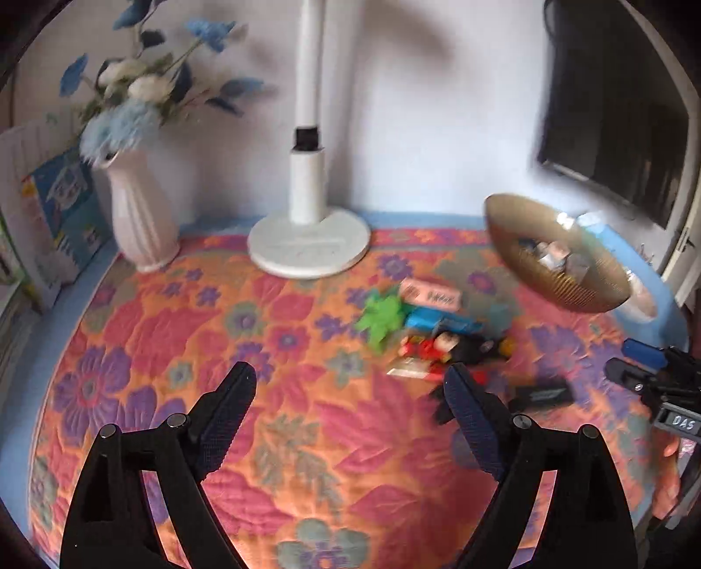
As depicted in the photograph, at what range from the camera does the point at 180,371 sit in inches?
7.60

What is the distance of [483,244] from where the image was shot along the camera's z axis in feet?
1.23

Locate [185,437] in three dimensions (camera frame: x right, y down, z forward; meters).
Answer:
(-0.048, 0.043, 0.061)

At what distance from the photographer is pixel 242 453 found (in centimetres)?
15.2

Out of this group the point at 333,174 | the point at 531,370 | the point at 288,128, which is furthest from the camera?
the point at 333,174

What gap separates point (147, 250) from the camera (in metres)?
0.27

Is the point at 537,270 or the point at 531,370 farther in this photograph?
the point at 537,270

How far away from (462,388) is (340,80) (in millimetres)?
403

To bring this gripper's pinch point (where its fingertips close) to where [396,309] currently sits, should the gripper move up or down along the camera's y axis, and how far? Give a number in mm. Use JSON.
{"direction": "up", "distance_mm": 21}

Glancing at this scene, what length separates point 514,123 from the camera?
0.35 meters

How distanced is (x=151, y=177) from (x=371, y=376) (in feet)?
1.11

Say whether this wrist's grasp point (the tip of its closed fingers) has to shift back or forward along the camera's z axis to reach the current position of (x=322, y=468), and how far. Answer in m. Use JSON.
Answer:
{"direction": "forward", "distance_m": 0.021}

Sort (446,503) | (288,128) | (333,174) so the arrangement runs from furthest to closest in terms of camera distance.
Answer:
(333,174) → (288,128) → (446,503)

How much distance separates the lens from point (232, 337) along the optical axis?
0.23 m

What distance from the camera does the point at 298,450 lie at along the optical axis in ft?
0.53

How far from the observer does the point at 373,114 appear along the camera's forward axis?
34.0cm

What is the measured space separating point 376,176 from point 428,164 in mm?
94

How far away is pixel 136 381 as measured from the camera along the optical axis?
0.17 m

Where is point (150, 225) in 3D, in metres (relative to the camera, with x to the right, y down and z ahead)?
(-0.238, -0.082, 0.254)

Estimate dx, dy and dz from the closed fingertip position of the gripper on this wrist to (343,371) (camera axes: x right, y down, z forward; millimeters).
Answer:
(-3, 29, 81)

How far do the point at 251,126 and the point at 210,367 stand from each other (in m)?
0.33

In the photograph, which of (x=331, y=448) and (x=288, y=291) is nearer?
(x=331, y=448)

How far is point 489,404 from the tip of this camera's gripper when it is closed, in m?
0.07

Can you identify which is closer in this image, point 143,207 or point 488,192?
point 143,207

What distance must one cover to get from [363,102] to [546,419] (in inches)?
17.70

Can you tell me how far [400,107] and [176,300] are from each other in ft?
1.32

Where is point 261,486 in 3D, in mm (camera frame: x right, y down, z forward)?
(-56, 127, 137)
